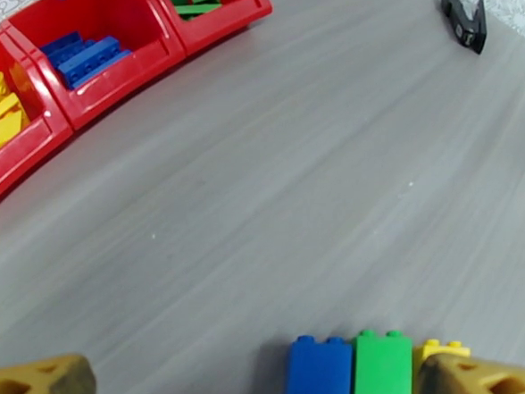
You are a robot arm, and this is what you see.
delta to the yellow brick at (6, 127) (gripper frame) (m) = left by 0.208, then up by 0.021, then forward by 0.206
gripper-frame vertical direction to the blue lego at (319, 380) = down
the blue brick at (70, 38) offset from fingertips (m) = left by 0.197, then up by 0.086, then forward by 0.336
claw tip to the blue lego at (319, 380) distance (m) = 0.095
